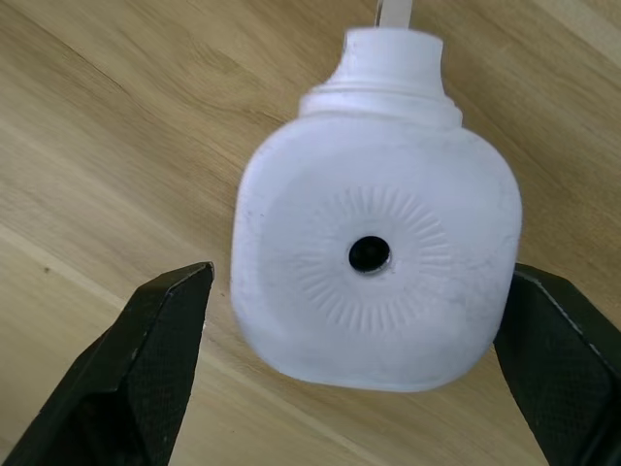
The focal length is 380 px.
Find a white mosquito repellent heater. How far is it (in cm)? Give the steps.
Pixel: (374, 256)
Edge pixels: (356, 386), (404, 28)
Size in the image = sqrt((404 - 356)**2 + (386 - 28)**2) = 361 px
True size ~ 7.7 cm
Distance from the camera = focal length * true size / size in the image = 380 * 7.7 / 361 = 8.1 cm
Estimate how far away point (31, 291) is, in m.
0.126
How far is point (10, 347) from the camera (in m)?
0.133
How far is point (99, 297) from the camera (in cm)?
12.4
